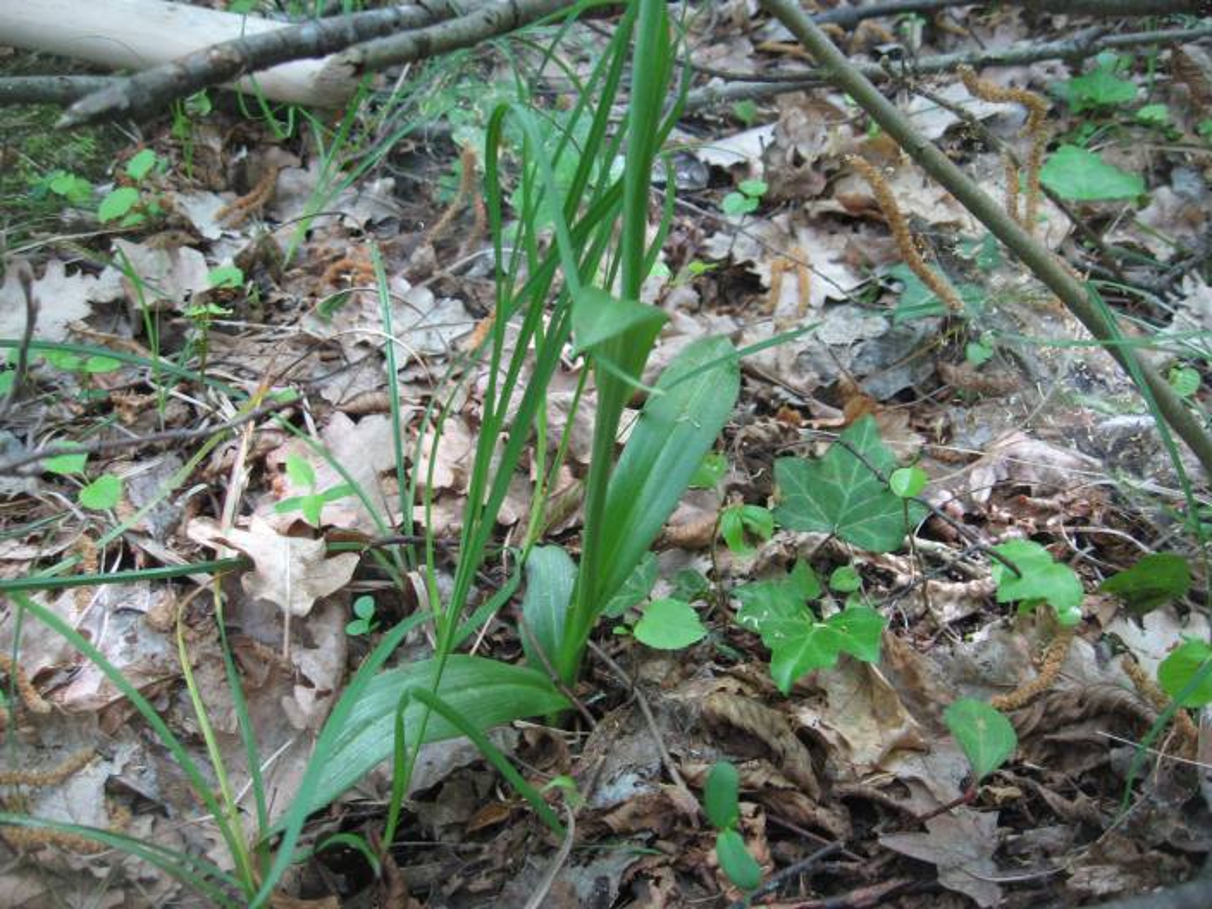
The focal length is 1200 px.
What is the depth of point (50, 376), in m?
0.61
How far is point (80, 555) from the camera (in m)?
0.51
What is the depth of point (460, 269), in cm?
69.3
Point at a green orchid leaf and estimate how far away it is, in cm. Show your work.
Pixel: (455, 689)
Opposite edges: (310, 792), (537, 672)
Size in the image = √((537 - 310)² + (792 - 672)²) = 257 px
True size ≈ 8.9 cm
Depth = focal length × true size / size in the image = 1200 × 8.9 / 257 = 41.6 cm
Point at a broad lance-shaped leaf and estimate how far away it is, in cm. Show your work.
Pixel: (667, 451)
Opposite edges: (601, 603), (722, 338)
Size in the image = √((722 - 601)² + (603 - 338)²) = 291 px
True size ≈ 10.6 cm
Depth = focal length × true size / size in the image = 1200 × 10.6 / 291 = 43.7 cm
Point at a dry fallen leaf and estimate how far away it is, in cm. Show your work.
Pixel: (281, 563)
Opposite edges: (190, 527), (343, 586)
Size in the image = √((343 - 190)² + (586 - 527)²) = 164 px
True size ≈ 6.8 cm
Depth = focal length × true size / size in the image = 1200 × 6.8 / 164 = 49.8 cm
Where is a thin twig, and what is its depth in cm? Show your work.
Pixel: (646, 720)
Opposite edges: (591, 641), (699, 810)
Size in the image = √((699 - 591)² + (810 - 641)²) = 201 px
True size ≈ 7.5 cm
Depth = focal length × true size / size in the image = 1200 × 7.5 / 201 = 44.8 cm
